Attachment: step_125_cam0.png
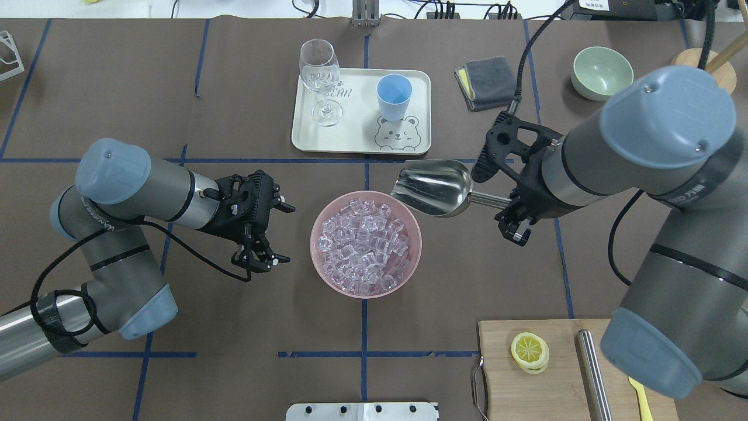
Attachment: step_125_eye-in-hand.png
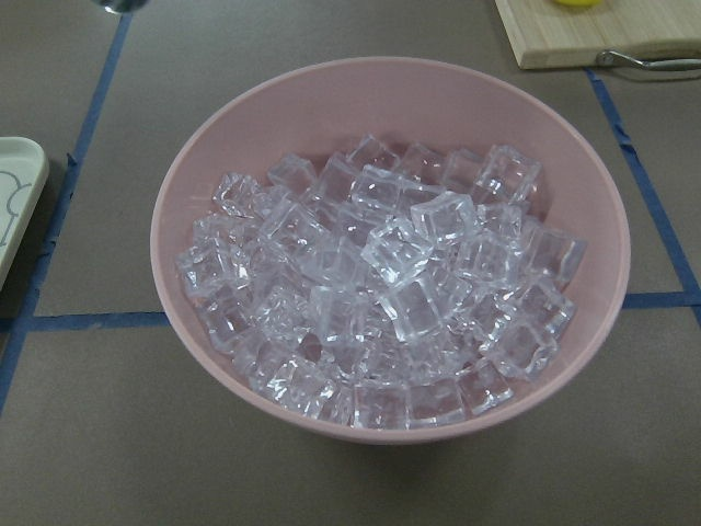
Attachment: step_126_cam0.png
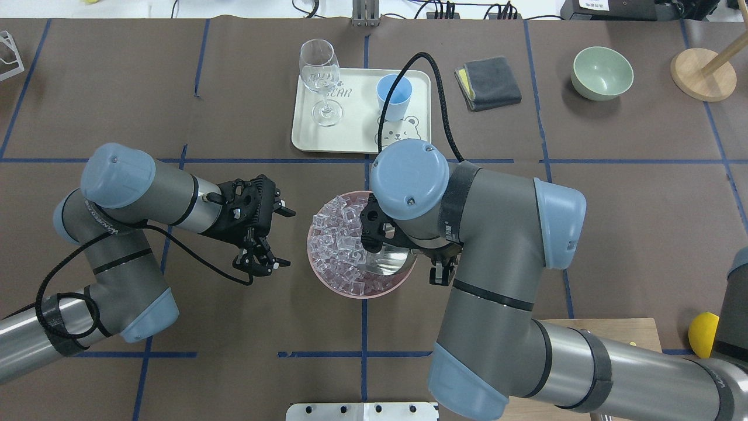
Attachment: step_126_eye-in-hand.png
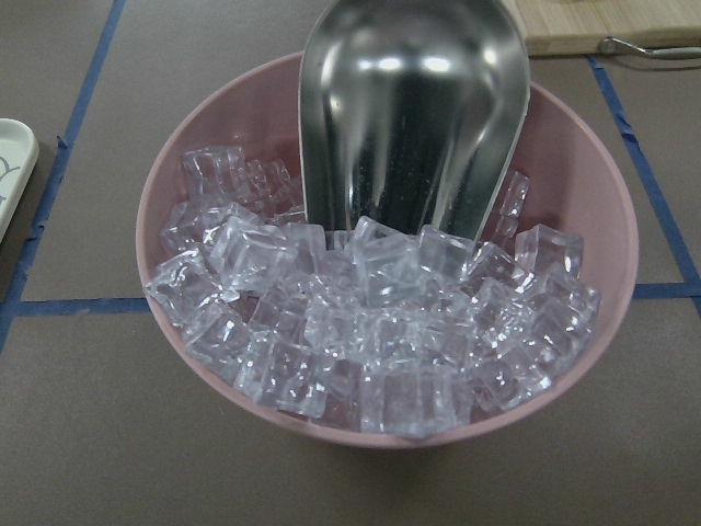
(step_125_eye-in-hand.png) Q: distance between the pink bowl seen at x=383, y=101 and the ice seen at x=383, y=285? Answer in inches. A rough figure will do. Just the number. 4
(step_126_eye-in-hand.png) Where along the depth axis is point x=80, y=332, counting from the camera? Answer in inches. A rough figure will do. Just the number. 11
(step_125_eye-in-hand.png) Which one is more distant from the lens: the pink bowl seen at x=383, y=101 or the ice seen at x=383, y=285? pink bowl
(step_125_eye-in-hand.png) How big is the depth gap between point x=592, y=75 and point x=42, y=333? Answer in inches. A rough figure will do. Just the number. 5
